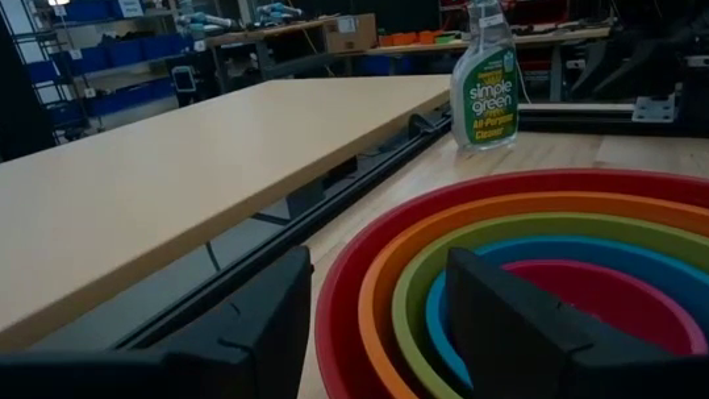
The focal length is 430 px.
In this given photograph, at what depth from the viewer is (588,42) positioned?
2820 mm

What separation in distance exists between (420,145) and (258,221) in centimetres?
31.3

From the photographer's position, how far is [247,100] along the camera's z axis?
1171mm

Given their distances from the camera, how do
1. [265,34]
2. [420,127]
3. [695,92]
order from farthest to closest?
1. [265,34]
2. [420,127]
3. [695,92]

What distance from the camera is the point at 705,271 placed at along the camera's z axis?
0.762 feet

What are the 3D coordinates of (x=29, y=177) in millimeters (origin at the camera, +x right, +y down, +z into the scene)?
(-586, -40, 754)

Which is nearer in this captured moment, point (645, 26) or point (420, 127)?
point (645, 26)

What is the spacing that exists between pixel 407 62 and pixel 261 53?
1257 millimetres

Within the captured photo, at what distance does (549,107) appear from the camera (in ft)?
2.630

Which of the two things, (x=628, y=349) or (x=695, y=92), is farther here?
(x=695, y=92)

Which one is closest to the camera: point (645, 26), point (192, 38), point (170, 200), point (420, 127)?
point (645, 26)

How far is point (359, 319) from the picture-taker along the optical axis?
0.207 m

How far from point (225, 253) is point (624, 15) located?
524mm

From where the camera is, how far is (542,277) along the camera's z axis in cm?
27.3

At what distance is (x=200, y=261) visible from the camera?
1.596 ft

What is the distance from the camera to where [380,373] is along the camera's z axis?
0.172 metres

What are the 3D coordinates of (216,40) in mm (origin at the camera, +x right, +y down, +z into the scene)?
(-1189, -1370, 3626)

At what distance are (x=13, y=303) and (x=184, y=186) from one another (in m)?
0.258

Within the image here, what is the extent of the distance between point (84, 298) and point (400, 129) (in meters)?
0.585

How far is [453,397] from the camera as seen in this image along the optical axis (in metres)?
0.166

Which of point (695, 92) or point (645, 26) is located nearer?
point (645, 26)

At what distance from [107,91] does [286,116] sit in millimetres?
3539

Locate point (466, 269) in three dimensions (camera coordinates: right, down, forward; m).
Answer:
(0.025, 0.015, 0.094)
